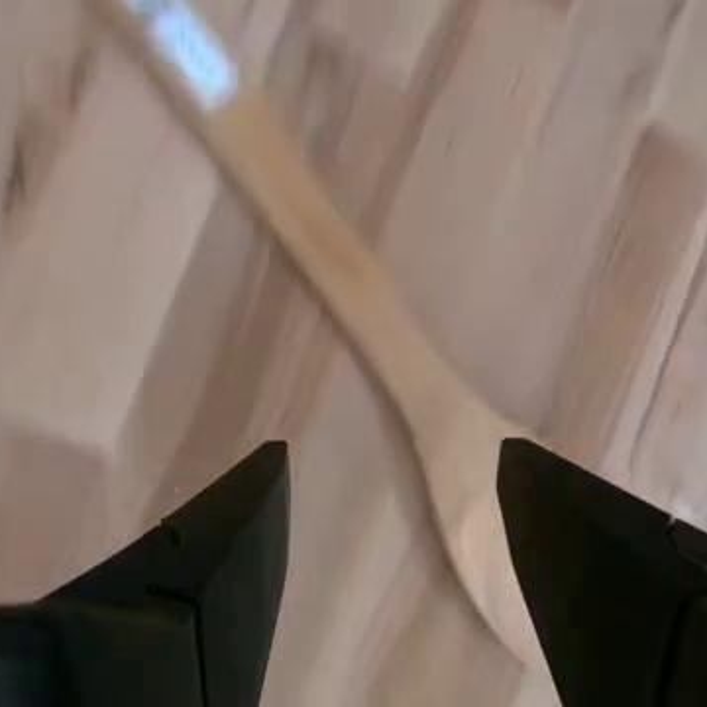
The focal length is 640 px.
If I wanted my jaws lined up with the light wooden spoon, how far would I slide sideways? A rough figure will do.
I'd say 3 centimetres right.
In this picture, how far from the camera is the light wooden spoon? A rough figure will do.
The camera is 22 centimetres from the light wooden spoon.
